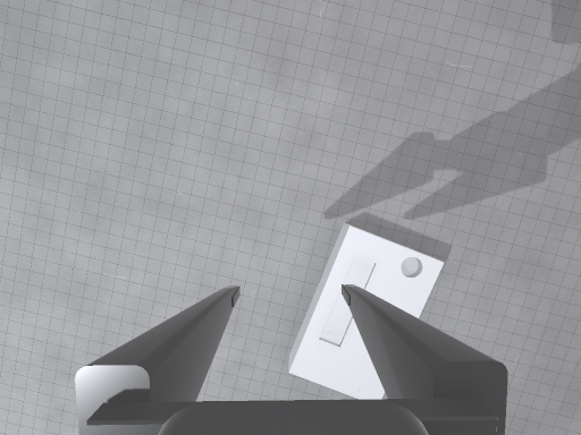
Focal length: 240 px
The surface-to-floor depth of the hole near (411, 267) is 0.3 inches.
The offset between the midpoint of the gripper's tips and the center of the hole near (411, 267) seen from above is 4.4 inches.
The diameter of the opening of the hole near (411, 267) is 0.8 inches.
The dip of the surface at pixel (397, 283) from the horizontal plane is 0°.
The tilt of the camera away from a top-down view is 5°.
